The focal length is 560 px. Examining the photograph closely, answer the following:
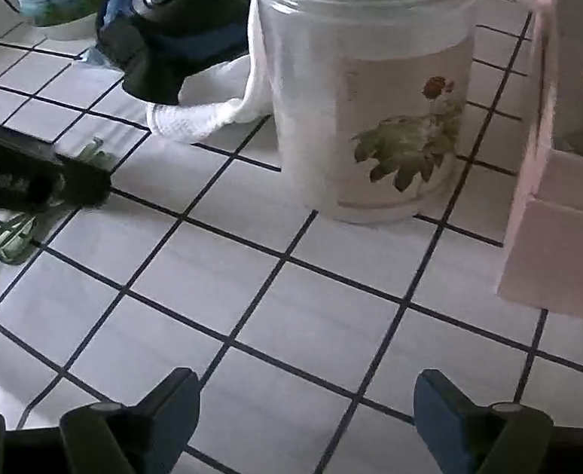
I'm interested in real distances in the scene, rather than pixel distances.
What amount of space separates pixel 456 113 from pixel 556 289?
0.069 meters

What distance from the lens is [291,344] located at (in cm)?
18.3

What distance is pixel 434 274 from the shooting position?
0.195 metres

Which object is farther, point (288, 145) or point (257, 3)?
point (288, 145)

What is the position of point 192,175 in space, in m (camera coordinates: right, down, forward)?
(-0.043, -0.026, 0.238)

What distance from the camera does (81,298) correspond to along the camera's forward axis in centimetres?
20.2

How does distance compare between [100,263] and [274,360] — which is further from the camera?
[100,263]

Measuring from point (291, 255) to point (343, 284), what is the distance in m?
0.023

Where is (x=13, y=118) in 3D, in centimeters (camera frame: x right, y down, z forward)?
(-15.7, -6.7, 28.4)

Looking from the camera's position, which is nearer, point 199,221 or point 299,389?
point 299,389

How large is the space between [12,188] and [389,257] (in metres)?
0.130

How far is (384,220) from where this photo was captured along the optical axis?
20.8cm

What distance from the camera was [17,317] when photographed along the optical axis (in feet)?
0.653

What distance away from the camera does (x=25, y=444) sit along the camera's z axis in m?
0.078

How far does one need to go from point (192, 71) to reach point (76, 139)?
6.7cm

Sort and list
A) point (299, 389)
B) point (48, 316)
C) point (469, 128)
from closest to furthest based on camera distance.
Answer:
point (299, 389)
point (48, 316)
point (469, 128)

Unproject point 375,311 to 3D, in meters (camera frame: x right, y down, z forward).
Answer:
(0.029, 0.025, 0.188)

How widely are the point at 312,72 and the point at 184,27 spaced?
12.8 cm

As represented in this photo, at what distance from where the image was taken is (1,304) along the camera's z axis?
0.668 feet

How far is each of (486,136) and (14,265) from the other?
0.212 meters

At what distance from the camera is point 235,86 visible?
272 millimetres

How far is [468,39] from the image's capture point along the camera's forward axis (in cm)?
16.3

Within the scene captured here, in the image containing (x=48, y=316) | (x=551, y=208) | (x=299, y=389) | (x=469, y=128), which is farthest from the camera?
(x=469, y=128)
